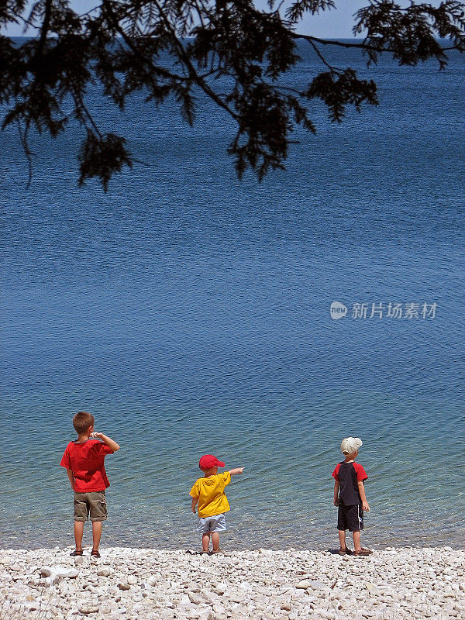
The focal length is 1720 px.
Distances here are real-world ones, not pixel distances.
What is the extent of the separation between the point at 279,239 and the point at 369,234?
11.8 ft

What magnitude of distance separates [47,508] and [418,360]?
51.1 ft

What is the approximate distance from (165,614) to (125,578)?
3.74ft

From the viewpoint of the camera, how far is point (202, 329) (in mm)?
40812

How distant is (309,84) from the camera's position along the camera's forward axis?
11172 mm

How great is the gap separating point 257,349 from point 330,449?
12.6 metres

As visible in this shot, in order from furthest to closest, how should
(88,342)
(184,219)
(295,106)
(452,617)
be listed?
(184,219), (88,342), (452,617), (295,106)

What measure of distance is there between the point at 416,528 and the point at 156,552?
3.85m

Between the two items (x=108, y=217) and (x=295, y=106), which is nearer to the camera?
(x=295, y=106)

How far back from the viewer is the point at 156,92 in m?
10.5

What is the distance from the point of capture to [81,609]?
12.4 m

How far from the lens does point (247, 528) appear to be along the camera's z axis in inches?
733

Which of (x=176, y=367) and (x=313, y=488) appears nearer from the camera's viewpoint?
(x=313, y=488)

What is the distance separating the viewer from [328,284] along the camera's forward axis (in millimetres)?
49969

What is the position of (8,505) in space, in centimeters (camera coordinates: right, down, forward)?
(-261, 229, 2012)

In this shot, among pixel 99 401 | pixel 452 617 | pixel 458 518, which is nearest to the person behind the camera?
pixel 452 617

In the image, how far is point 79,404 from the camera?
29.9 meters

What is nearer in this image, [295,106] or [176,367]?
[295,106]

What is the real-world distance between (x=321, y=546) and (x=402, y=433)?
8.35 meters

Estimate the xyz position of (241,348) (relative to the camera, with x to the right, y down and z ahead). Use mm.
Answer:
(192, 828, 37156)

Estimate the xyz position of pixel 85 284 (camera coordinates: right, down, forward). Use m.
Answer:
(-4.43, -0.76, 51.87)

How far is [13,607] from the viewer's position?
1230 centimetres

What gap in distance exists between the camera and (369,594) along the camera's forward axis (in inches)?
527
